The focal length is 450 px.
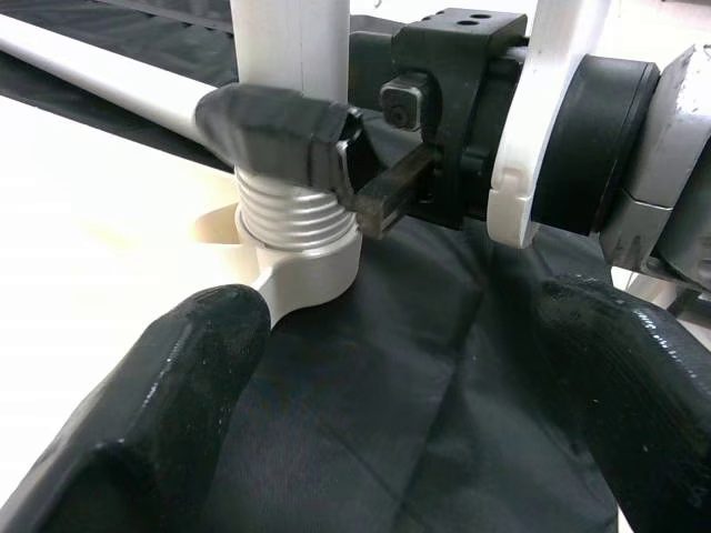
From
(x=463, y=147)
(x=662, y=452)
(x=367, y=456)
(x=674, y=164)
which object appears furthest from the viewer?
(x=367, y=456)

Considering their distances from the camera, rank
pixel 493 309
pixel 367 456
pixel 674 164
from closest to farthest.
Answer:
pixel 674 164 → pixel 367 456 → pixel 493 309

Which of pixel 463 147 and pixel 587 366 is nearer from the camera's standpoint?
pixel 587 366

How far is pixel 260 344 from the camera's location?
0.313ft

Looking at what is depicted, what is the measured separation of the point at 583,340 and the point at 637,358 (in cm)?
1.3

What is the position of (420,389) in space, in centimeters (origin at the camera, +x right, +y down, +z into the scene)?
(2.5, 5.4, 19.7)

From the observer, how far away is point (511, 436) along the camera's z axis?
0.184 meters

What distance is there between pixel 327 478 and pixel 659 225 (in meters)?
0.135

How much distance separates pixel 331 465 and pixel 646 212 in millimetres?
134

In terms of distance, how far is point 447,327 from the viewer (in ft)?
0.732

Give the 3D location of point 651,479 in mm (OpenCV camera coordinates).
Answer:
(40, 30, 63)

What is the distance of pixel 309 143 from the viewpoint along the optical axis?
120mm

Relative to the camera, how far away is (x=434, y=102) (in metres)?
0.122

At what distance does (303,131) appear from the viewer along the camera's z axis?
120 mm

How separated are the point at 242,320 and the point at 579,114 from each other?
0.089 metres

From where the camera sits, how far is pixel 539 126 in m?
0.105

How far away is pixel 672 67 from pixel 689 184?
1.04 inches

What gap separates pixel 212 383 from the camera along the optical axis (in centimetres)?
7.1

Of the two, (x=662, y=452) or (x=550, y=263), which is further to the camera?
(x=550, y=263)

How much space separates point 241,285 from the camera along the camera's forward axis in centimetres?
9.8

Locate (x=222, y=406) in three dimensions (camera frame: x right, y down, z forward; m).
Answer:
(-0.023, 0.024, 0.075)

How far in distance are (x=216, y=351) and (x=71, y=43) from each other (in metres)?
0.339

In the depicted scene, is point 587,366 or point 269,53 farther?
point 269,53
